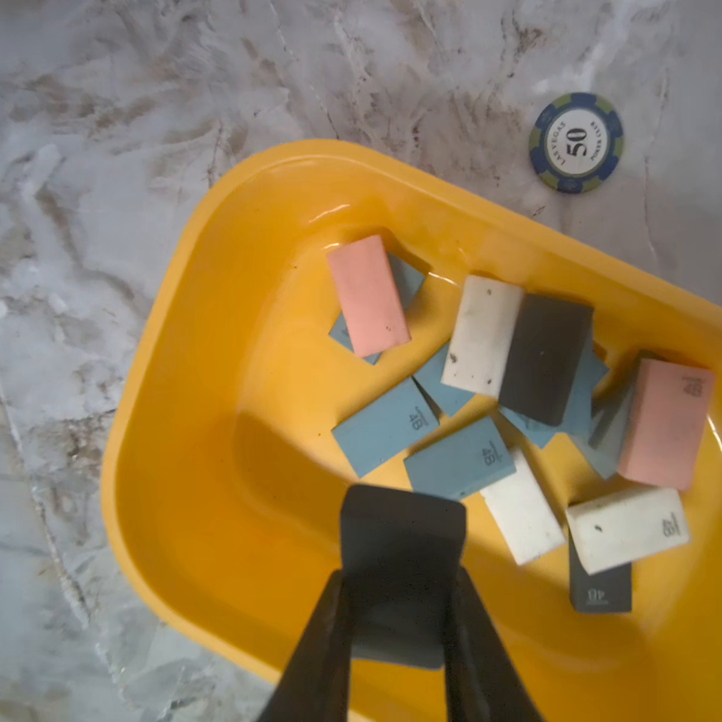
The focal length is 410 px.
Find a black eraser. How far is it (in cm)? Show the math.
Pixel: (553, 324)
Edge pixels: (509, 348), (576, 367)
Apparent span = √((576 - 509)² + (367 - 348)²) = 70 px
Actual span ≈ 2.5 cm
Distance = focal length × actual span / apparent span = 410 × 2.5 / 70 = 14.6 cm
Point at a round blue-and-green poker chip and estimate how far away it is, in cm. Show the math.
Pixel: (577, 133)
Edge pixels: (529, 142), (623, 142)
Apparent span = 623 - 529 = 94 px
Actual span ≈ 4.0 cm
Distance = focal length × actual span / apparent span = 410 × 4.0 / 94 = 17.4 cm
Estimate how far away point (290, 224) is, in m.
0.165
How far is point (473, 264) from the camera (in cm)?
16.9
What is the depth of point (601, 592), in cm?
17.8
